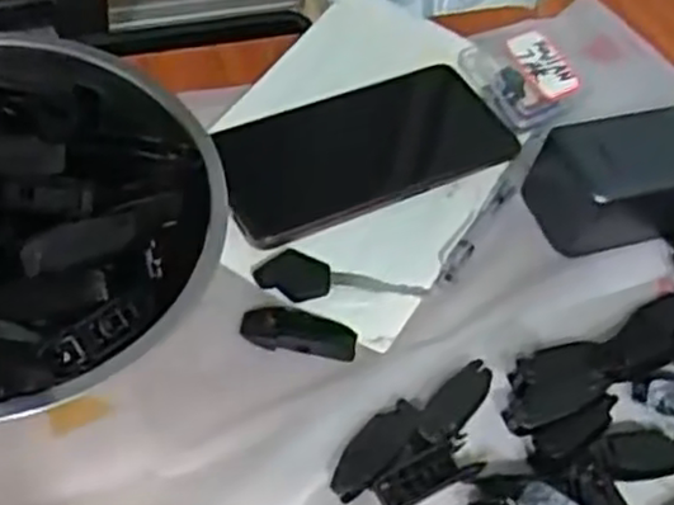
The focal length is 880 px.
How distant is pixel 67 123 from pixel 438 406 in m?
0.202

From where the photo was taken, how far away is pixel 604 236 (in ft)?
1.504

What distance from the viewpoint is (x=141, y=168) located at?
1.215 feet

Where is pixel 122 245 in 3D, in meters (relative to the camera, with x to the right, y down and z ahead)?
(-0.085, -0.003, 0.345)

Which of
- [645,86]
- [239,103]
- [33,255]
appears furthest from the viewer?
[645,86]

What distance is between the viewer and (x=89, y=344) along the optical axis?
33.8 cm

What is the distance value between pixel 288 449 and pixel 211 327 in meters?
0.070

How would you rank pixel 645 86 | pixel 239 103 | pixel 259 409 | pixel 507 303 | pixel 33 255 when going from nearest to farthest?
pixel 33 255 → pixel 259 409 → pixel 507 303 → pixel 239 103 → pixel 645 86

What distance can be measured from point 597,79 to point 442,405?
24.8 cm

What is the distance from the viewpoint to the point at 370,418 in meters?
0.379

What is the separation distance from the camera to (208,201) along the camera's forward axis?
1.236ft

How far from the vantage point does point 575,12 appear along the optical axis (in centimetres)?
57.2

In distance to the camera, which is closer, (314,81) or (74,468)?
(74,468)

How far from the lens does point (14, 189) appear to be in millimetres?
347

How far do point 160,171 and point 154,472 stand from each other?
126 millimetres

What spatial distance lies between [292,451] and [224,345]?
61 mm

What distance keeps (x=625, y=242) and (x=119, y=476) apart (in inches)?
11.06

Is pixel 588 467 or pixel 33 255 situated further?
pixel 588 467

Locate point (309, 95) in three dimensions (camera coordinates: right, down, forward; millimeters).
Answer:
(-16, -87, 488)

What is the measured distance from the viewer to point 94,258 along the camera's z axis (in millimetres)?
336

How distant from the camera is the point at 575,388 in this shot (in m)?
0.397

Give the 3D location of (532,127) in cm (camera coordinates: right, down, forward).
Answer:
(11.0, -7.1, 50.1)

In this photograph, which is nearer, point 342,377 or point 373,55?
point 342,377
